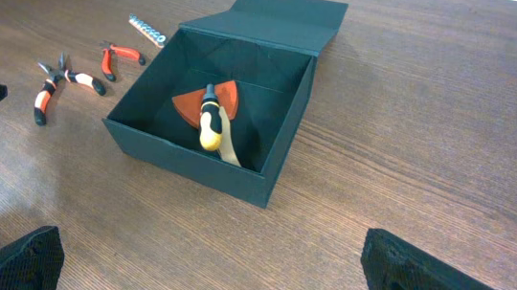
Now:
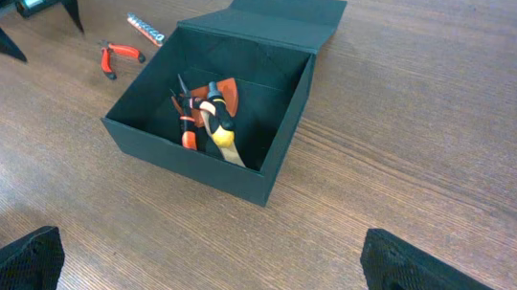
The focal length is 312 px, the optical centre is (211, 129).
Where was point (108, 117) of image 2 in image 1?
[110, 118]
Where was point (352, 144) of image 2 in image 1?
[353, 146]
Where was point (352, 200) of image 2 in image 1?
[353, 202]
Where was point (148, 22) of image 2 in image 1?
[150, 23]
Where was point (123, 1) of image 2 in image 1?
[124, 2]
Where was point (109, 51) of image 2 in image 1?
[111, 52]
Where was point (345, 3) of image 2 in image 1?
[346, 6]
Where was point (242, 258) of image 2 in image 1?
[243, 260]
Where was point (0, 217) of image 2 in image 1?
[1, 218]
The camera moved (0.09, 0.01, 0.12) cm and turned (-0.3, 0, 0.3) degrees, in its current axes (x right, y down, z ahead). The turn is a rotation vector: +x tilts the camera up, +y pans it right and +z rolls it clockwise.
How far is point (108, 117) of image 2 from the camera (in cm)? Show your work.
In image 1: (110, 118)
Lens distortion: small
Without the rotation = (110, 118) rotated by (0.3, 0, -0.3) degrees = (110, 117)
Shift in x = 110 − 108 = 2 px, too small to triangulate
Depth by eye ≈ 36.8 cm
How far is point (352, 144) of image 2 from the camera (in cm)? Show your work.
In image 1: (353, 146)
Lens distortion: small
Without the rotation = (353, 146) rotated by (0.3, 0, -0.3) degrees = (353, 144)
Shift in x = 353 − 352 = 1 px, too small to triangulate
Depth by eye ≈ 39.2 cm
